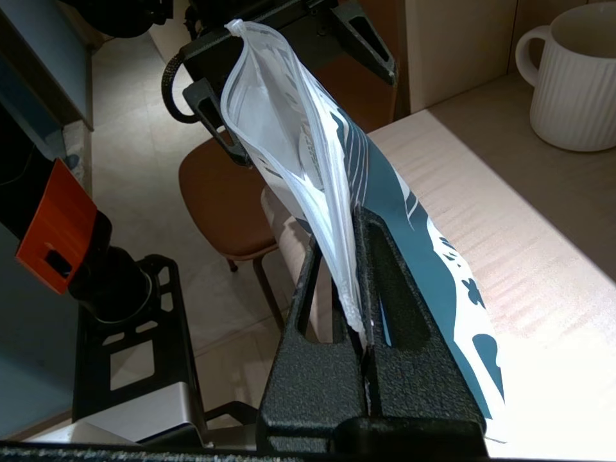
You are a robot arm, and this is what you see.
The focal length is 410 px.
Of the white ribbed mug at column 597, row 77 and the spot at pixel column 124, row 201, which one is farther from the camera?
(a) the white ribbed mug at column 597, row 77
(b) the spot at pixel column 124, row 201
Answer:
(b) the spot at pixel column 124, row 201
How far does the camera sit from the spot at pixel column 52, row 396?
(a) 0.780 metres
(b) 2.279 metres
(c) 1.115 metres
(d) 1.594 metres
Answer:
(c) 1.115 metres
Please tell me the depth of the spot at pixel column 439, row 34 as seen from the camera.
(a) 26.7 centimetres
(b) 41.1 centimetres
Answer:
(b) 41.1 centimetres
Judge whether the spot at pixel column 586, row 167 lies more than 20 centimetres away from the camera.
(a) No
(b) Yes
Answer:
(b) Yes
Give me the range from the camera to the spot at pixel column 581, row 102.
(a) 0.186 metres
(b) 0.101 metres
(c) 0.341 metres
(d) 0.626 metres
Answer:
(c) 0.341 metres
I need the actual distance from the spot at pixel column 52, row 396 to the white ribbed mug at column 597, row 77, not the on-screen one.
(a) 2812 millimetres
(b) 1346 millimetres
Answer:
(b) 1346 millimetres
